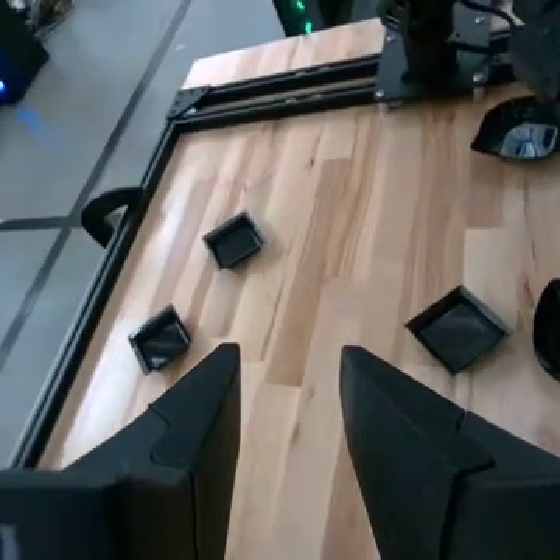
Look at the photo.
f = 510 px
the black plate near <458, 327> left-right relation to gripper = Right
TCP advance needed to reach the black plate near <458, 327> = 11.5 inches
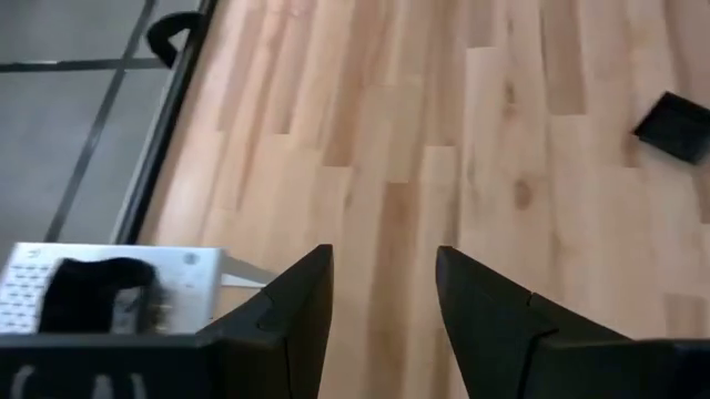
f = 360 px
the small square black plate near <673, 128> left-right relation to gripper = Right
TCP advance needed to reach the small square black plate = 10.5 inches
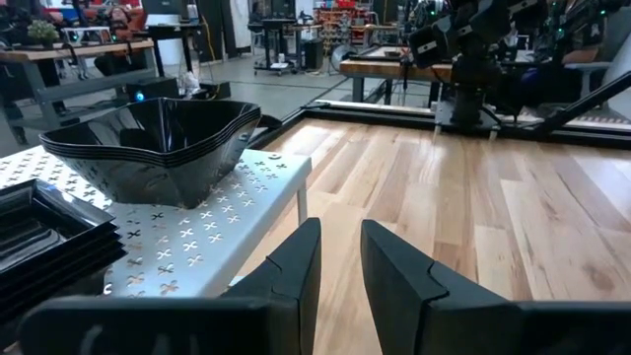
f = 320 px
the glossy black mini plate near <49, 221> left-right relation to gripper = Left
TCP advance needed to reach the glossy black mini plate near <49, 221> = 0.7 inches
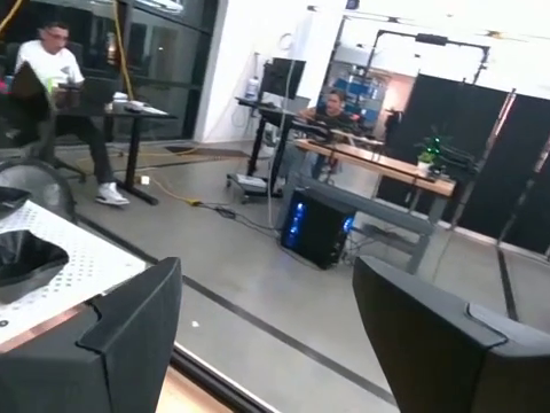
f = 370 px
the black dish near <10, 263> left-right relation to gripper = Left
TCP advance needed to reach the black dish near <10, 263> = 11.1 inches
